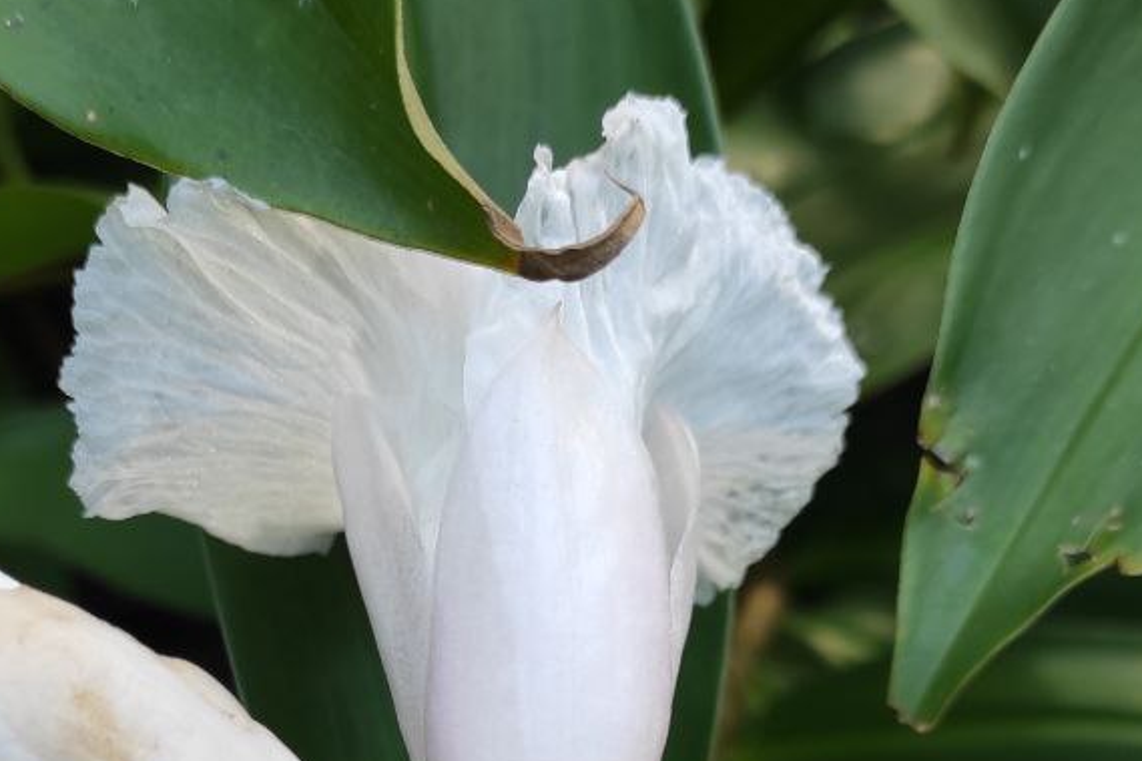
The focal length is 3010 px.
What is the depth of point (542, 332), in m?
0.285
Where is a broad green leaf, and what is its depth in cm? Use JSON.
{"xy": [496, 97], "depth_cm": 33.3}
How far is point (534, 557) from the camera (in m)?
0.279
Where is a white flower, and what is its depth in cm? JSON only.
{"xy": [482, 446], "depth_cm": 28.2}
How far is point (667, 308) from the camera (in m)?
0.295
